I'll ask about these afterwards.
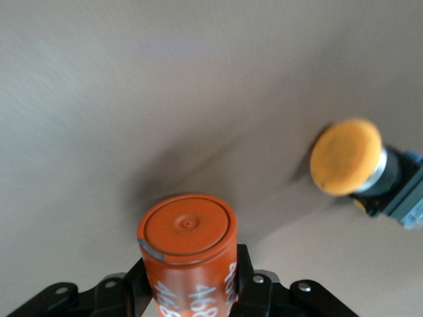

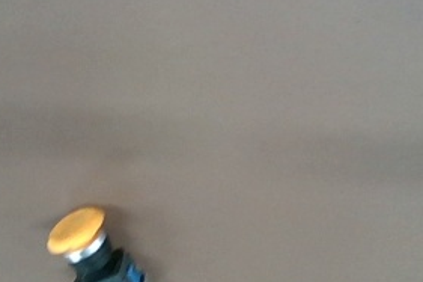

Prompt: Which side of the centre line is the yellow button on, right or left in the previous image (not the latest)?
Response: right

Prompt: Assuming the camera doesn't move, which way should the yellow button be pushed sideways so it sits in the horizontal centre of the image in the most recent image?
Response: right

